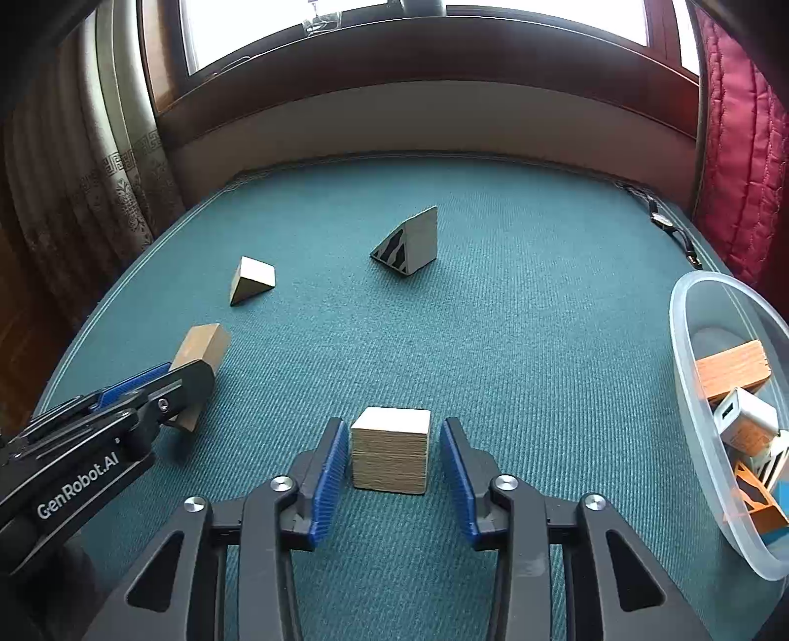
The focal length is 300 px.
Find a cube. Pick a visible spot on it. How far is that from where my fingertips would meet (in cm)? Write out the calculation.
Where the fingertips would meet: at (399, 429), depth ~ 12.9 cm
Cube: at (391, 450), depth ~ 11.1 cm
Forward = object depth - fingertip depth = 11.1 - 12.9 = -1.8 cm
Right of the fingertips ~ -0.3 cm
Down from the fingertips ~ 0.3 cm
Total distance = sqrt(forward**2 + right**2 + down**2) = sqrt((-1.8)**2 + (-0.3)**2 + 0.3**2) = 1.8 cm
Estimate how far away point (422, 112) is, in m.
0.357
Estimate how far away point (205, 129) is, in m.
0.403
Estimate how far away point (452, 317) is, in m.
0.172
